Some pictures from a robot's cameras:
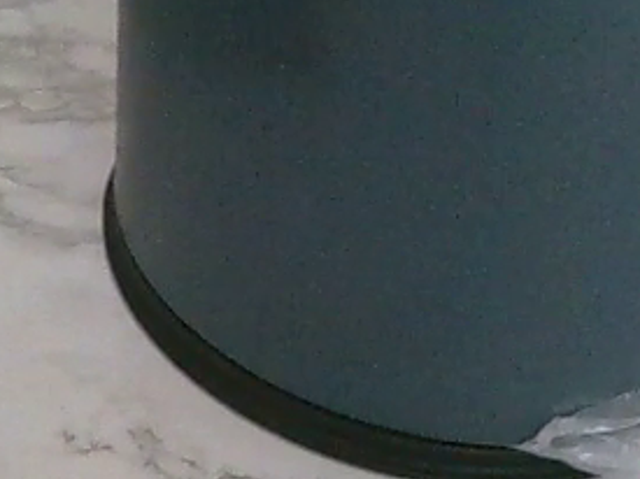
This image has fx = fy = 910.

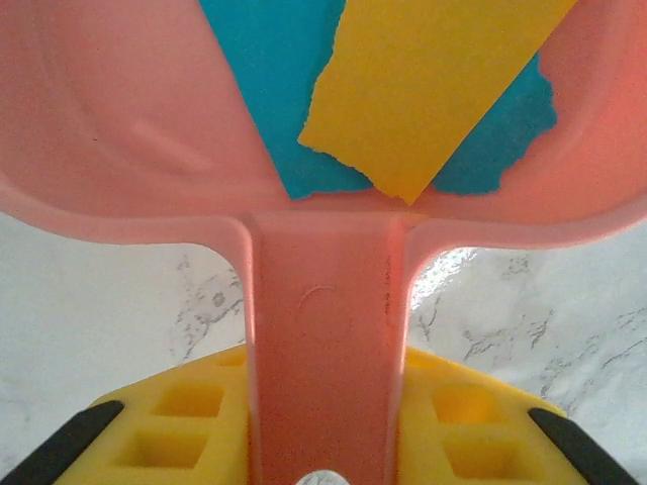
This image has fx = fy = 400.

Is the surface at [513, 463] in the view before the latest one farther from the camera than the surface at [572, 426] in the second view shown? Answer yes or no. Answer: Yes
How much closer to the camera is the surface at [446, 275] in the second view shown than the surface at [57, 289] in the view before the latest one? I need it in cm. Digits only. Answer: 16.6
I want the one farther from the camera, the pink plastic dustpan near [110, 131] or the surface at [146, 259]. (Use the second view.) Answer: surface at [146, 259]
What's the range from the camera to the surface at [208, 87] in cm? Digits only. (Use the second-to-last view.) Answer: 22.0
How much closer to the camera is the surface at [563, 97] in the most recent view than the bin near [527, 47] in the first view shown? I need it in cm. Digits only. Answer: 9.1
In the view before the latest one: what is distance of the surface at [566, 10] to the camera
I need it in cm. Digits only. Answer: 16.7
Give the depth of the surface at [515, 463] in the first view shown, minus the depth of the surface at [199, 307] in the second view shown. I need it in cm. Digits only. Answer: 11.9
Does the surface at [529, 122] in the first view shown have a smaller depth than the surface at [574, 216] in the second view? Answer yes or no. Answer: No
